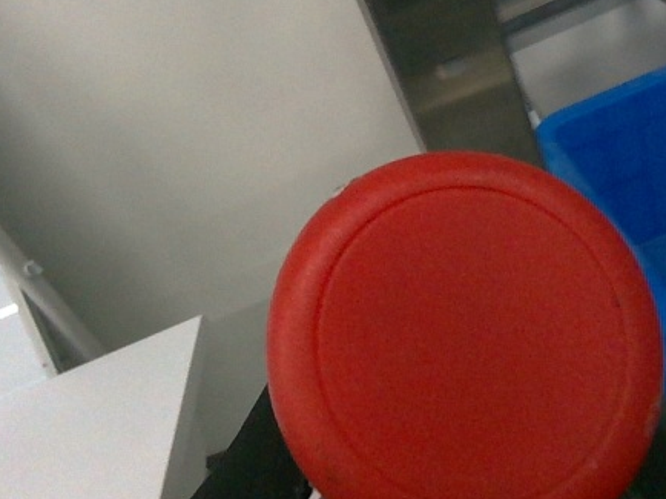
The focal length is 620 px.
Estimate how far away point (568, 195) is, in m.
0.062
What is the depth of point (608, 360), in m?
0.058
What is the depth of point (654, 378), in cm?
6.2
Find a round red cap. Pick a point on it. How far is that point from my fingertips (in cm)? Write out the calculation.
Where the fingertips would meet: pixel (415, 316), depth ≈ 10.0 cm
Round red cap: pixel (467, 349), depth ≈ 6.2 cm
Ahead = object depth − fingertip depth = 6.2 − 10.0 = -3.8 cm
Right of the fingertips ≈ 0.2 cm
Down from the fingertips ≈ -0.5 cm
Total distance = √(ahead² + right² + down²) = √((-3.8)² + 0.2² + (-0.5)²) = 3.8 cm
